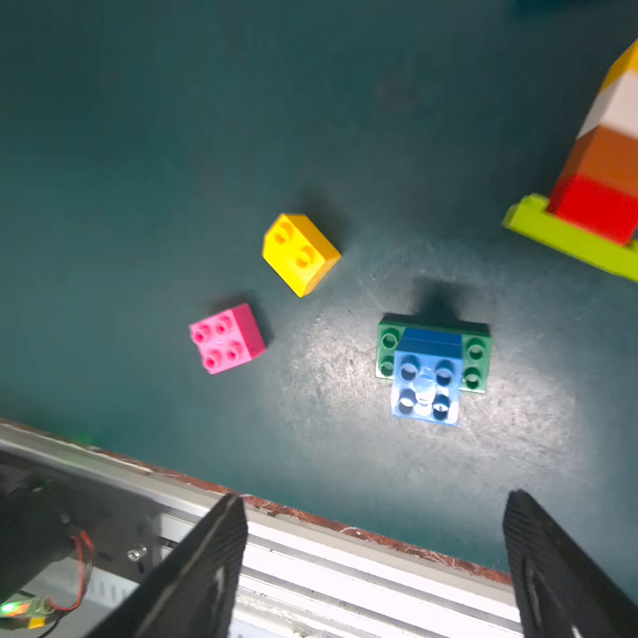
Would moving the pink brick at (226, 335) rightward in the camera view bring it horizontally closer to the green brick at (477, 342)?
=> yes
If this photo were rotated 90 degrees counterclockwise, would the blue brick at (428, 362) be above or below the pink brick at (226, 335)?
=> above
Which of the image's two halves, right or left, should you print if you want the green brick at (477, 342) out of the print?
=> left
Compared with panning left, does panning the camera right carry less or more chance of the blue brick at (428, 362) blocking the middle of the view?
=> more
